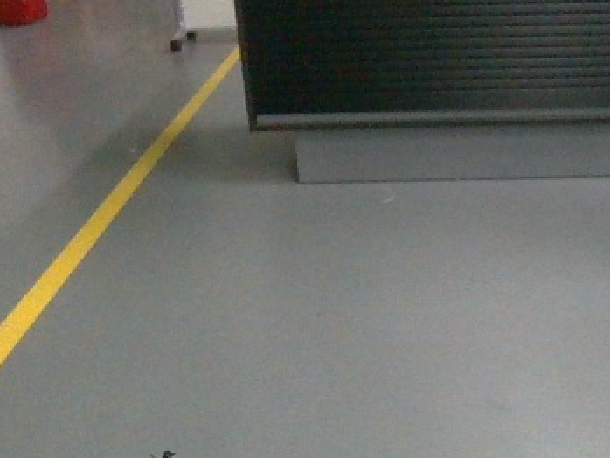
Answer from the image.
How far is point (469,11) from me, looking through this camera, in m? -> 1.506
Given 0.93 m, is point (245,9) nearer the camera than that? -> no
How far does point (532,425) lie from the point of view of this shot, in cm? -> 92.9
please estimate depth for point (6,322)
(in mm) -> 1362
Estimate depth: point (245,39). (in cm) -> 161.7
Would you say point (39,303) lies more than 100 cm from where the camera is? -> yes
